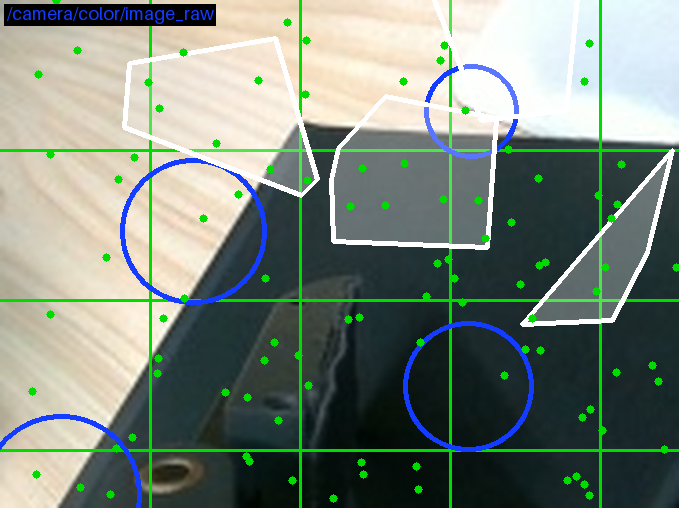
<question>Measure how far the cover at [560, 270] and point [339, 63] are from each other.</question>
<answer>17.1 cm</answer>
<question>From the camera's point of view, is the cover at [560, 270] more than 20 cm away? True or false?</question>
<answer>false</answer>
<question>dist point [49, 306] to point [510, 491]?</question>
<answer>22.4 cm</answer>
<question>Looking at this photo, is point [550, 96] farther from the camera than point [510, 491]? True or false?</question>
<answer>true</answer>
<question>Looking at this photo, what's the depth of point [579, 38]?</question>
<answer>21.0 cm</answer>
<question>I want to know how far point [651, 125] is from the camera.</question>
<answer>19.0 cm</answer>
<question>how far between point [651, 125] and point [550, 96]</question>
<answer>2.9 cm</answer>
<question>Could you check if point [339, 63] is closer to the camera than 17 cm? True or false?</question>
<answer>false</answer>
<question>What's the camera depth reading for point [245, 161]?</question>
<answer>25.5 cm</answer>
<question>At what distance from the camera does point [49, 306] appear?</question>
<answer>27.5 cm</answer>
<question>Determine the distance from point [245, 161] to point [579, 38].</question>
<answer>10.8 cm</answer>
